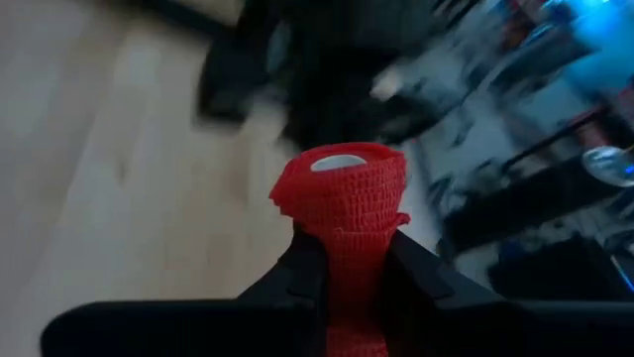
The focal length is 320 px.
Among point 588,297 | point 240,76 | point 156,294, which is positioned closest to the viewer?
point 240,76

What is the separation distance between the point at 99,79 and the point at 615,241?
117.40 inches

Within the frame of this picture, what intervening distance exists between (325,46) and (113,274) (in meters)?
0.257

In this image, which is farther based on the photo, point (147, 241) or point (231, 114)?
point (147, 241)

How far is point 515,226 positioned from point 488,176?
2.237m

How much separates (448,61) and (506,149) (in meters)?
1.219

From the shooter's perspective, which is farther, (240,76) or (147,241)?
(147,241)

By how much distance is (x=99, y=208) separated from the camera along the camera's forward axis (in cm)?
29.4

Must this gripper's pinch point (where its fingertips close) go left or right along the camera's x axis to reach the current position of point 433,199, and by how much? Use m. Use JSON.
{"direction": "right", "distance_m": 0.201}

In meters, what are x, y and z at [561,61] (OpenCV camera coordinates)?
(1.840, -0.900, 2.432)

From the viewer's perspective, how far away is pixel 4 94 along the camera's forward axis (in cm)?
29.6

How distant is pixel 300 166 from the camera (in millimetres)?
96

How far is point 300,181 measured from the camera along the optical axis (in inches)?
3.53

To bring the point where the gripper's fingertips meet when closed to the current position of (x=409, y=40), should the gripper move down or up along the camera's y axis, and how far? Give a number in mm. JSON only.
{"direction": "up", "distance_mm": 104}

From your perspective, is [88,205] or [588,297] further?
[588,297]

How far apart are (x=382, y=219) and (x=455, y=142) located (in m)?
3.090

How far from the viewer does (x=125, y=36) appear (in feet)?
1.329

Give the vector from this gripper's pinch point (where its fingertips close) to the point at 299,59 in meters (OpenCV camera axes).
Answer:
(-0.025, -0.104, 0.117)

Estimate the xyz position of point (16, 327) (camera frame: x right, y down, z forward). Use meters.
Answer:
(-0.217, 0.105, 0.229)

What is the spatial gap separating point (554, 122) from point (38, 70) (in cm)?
426.2

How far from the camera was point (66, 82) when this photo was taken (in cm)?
33.4

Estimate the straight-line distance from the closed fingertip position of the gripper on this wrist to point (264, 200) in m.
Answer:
0.304

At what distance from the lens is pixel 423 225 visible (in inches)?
21.78

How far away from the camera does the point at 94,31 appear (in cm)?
38.3

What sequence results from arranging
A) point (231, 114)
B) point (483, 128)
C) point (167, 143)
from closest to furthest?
point (231, 114) → point (167, 143) → point (483, 128)

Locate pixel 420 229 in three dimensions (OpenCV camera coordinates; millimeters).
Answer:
(169, 83, 542)

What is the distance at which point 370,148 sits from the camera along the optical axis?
97mm
